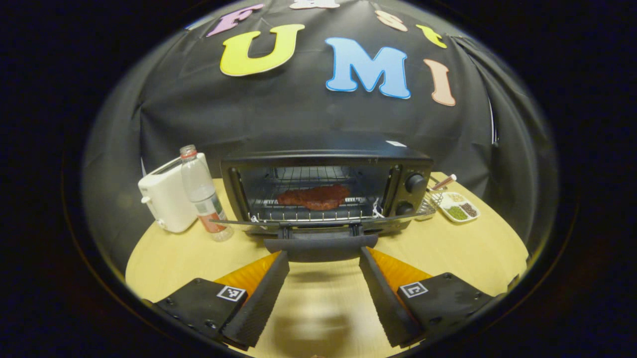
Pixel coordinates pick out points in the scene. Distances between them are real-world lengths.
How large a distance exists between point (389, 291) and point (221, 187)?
61.4cm

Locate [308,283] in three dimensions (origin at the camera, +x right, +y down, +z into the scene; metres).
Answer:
(-0.017, 0.191, 0.216)

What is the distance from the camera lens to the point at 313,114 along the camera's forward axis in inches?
20.03

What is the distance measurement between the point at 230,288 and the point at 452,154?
0.988 meters

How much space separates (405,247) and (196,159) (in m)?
0.455

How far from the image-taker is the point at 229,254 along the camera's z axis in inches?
10.28

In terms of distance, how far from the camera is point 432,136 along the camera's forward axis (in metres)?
0.572

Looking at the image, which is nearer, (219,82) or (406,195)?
(406,195)

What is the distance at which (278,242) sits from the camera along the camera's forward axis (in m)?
0.139

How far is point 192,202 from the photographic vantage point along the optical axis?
23.2 centimetres

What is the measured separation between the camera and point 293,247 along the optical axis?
140 mm

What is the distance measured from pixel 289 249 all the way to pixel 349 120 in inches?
20.77

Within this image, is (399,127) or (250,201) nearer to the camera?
(250,201)

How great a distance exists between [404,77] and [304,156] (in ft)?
2.084

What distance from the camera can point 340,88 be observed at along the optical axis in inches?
18.43

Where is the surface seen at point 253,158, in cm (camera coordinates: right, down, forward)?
(-9.2, -3.8, 20.9)

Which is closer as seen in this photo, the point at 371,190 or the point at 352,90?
the point at 371,190

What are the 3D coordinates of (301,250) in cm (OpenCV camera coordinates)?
(-1.7, 7.5, 14.0)

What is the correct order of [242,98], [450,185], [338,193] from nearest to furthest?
[338,193] < [242,98] < [450,185]

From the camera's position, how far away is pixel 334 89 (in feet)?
1.531

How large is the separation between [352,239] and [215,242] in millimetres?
320

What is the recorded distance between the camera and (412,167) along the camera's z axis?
22.7 centimetres

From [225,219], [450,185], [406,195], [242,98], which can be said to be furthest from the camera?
[450,185]
